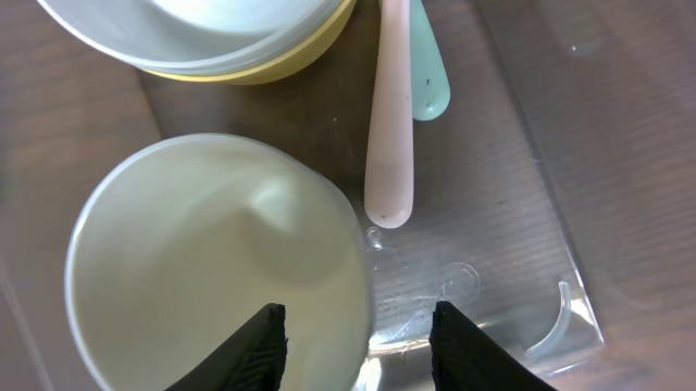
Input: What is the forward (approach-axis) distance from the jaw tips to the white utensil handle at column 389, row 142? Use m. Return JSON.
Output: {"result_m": 0.083}
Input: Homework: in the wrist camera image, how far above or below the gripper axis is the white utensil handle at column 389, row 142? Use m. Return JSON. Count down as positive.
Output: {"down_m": -0.024}
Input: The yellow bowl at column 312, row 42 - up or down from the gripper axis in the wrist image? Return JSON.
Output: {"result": "up"}
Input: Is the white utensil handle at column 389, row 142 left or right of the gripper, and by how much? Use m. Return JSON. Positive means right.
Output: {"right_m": 0.018}
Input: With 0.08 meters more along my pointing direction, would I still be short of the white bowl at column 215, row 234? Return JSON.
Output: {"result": false}
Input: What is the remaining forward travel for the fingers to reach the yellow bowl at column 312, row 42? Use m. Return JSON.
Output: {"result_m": 0.059}
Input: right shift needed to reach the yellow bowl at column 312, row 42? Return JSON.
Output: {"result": false}
